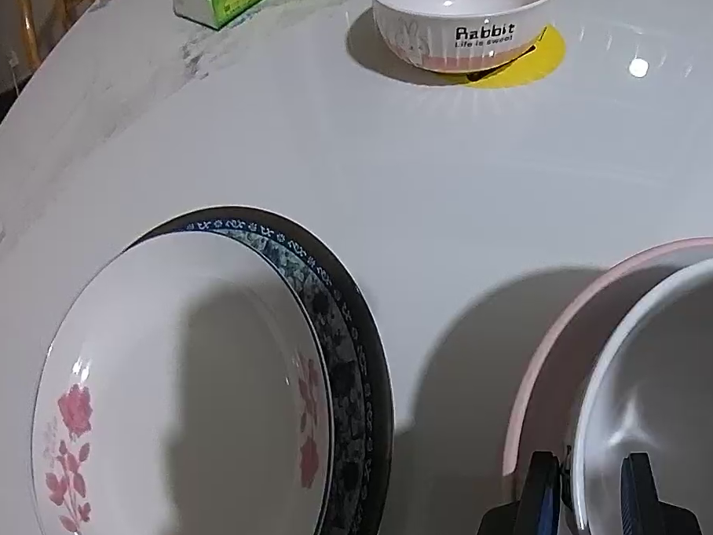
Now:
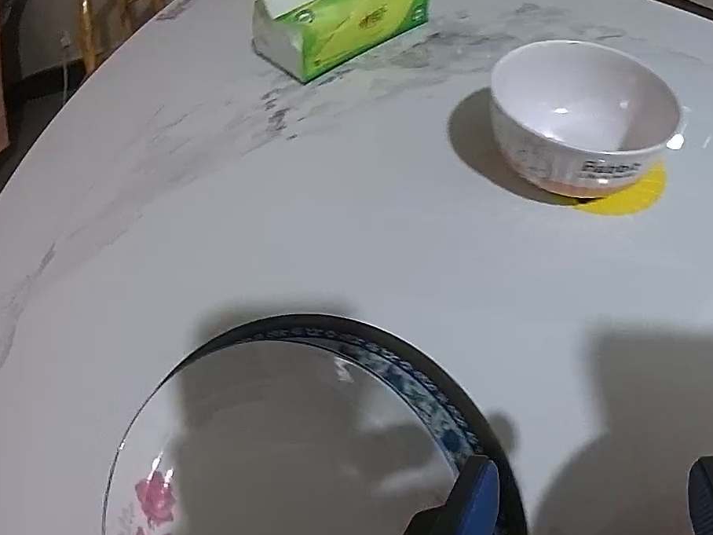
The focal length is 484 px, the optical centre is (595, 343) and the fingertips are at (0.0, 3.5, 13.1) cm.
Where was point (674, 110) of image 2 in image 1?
out of view
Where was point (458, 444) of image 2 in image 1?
[326, 304]
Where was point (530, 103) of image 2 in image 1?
out of view
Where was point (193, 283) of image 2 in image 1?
[116, 219]
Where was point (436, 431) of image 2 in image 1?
[308, 297]
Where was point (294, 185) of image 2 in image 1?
[205, 114]
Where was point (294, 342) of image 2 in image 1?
[181, 233]
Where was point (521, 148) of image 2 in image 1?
[397, 31]
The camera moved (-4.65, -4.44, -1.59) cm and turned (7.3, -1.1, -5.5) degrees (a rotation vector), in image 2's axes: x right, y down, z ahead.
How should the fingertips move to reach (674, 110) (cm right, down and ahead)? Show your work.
Match in image 1: out of view, so can't triangulate
Depth ≈ 26.5 cm
Right of the camera ≈ 4.8 cm
Down from the camera ≈ -14.1 cm
Offset = (right, down, depth) − fingertips = (4.8, -14.1, 26.5) − (0.0, 3.5, 13.1) = (4.8, -17.6, 13.4) cm
Between the fingers? no
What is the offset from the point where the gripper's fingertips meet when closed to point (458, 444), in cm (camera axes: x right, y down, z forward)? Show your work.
Match in image 1: (326, 304)
Lens distortion: too large to triangulate
Depth ≈ 19.1 cm
Right of the camera ≈ -5.7 cm
Down from the camera ≈ 4.1 cm
Offset = (right, down, depth) − fingertips = (-5.7, 4.1, 19.1) − (0.0, 3.5, 13.1) = (-5.7, 0.6, 6.0) cm
Between the fingers? no
